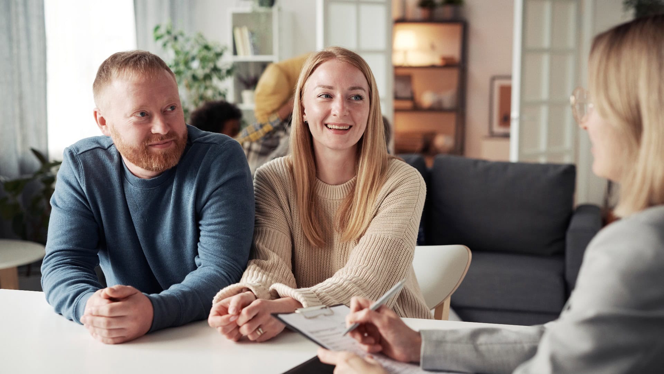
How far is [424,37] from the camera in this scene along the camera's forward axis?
6.23m

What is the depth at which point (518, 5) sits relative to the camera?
4.27m

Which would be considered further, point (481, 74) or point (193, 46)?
point (481, 74)

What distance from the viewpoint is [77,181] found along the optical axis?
129 centimetres

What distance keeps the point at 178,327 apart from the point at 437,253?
2.66 ft

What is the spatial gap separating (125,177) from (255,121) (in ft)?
12.9

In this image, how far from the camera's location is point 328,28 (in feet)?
13.8

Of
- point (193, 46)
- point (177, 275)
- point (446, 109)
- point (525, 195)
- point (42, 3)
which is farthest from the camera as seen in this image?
point (446, 109)

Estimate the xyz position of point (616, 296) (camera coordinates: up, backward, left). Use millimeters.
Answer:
(-116, -591, -302)

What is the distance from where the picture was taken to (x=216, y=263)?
4.01ft

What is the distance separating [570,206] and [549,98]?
69.5 inches

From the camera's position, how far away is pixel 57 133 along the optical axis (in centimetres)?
433

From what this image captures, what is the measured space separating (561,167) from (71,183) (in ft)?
8.59

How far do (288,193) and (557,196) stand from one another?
2.09 metres

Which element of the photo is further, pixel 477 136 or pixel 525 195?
pixel 477 136

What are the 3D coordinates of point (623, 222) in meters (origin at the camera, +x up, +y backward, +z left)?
(-0.04, -0.62, -0.33)

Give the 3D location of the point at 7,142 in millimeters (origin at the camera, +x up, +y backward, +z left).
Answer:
(313, -3893, 2271)

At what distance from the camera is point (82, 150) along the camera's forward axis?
133 cm

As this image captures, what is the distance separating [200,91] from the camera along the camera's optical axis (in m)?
4.77

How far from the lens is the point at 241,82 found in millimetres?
5156

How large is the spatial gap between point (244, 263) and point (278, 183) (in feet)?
0.88

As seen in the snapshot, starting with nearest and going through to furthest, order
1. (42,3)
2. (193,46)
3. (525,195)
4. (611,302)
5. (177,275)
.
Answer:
(611,302), (177,275), (525,195), (42,3), (193,46)
